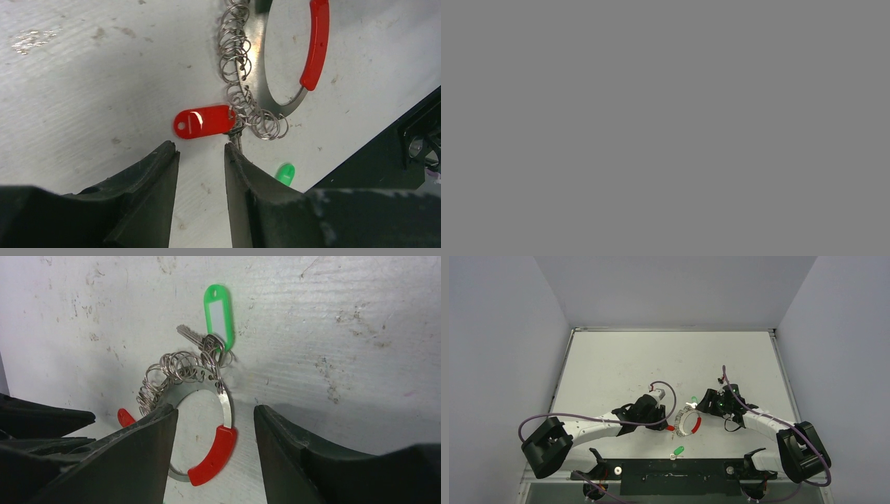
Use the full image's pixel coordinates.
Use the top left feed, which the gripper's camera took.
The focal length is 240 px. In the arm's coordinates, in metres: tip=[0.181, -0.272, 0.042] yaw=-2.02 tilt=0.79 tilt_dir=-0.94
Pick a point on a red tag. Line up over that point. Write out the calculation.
Red tag: pixel (203, 121)
Spot straight below the gripper: (183, 134)
Gap right in the image: about 0.015 m
Gap up in the image: about 0.008 m
Image right, in the arm's axes = (cos(yaw), sin(yaw)) = (cos(-2.02), sin(-2.02)) = (-0.434, -0.901)
Image up, in the arm's axes = (-sin(yaw), cos(yaw)) = (0.901, -0.434)
Move = gap right * image right + gap up * image up = 0.015 * (-0.434, -0.901) + 0.008 * (0.901, -0.434) = (0.001, -0.017) m
Goal = tip + move = (0.181, -0.272) + (0.001, -0.017) = (0.182, -0.289) m
Length of the move = sqrt(0.001^2 + (-0.017)^2) = 0.017 m
Lined up before the move (within 0.02 m)? 0.017 < 0.02, so yes
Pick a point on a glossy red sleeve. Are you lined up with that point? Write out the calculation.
Glossy red sleeve: pixel (315, 39)
Spot straight below the gripper: (183, 134)
Gap right in the image: about 0.122 m
Gap up in the image: about 0.073 m
Image right, in the arm's axes = (cos(yaw), sin(yaw)) = (cos(-2.02), sin(-2.02)) = (-0.434, -0.901)
Image up, in the arm's axes = (-sin(yaw), cos(yaw)) = (0.901, -0.434)
Move = gap right * image right + gap up * image up = 0.122 * (-0.434, -0.901) + 0.073 * (0.901, -0.434) = (0.013, -0.142) m
Goal = tip + move = (0.181, -0.272) + (0.013, -0.142) = (0.194, -0.414) m
Length of the move = sqrt(0.013^2 + (-0.142)^2) = 0.143 m
Lined up (within 0.02 m)? 0.143 >= 0.02, so no
